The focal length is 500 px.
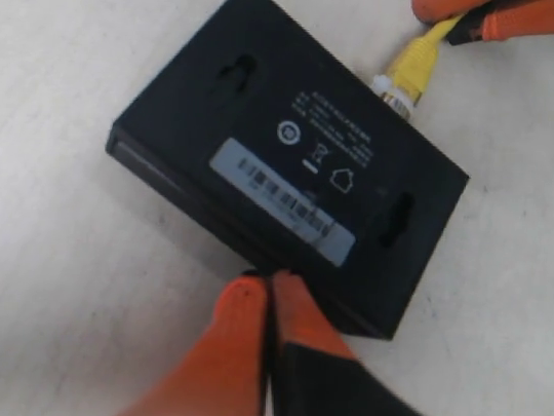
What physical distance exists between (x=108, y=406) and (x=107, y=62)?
81 millimetres

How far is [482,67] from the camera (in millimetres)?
174

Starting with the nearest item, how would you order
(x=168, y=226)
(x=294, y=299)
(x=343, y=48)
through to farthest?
(x=294, y=299)
(x=168, y=226)
(x=343, y=48)

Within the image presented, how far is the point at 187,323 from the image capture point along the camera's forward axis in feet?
0.401

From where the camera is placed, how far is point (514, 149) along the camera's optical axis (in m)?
0.172

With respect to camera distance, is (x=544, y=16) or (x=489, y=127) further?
(x=489, y=127)

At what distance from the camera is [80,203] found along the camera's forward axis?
0.385ft

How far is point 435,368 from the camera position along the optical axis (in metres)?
0.146

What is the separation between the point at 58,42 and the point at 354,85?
0.239ft

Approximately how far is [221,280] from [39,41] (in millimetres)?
73

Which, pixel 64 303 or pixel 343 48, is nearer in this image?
pixel 64 303

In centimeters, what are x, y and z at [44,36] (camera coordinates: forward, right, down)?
(12.0, -5.7, -4.2)

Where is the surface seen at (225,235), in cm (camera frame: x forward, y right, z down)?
(12.0, -1.2, 0.7)

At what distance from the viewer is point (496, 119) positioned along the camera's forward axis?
17.2 cm

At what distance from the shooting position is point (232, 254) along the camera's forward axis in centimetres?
12.9

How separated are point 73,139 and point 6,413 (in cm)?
6.0

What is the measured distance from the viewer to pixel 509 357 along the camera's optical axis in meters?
0.156

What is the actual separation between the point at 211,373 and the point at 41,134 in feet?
0.241

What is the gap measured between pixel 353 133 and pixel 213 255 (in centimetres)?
4.6

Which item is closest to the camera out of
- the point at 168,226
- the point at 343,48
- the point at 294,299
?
the point at 294,299

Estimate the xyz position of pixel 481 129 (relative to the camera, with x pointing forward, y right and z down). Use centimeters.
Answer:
(16.8, 6.8, -2.6)

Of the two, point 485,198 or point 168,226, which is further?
point 485,198

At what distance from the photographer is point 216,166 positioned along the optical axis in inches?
3.99
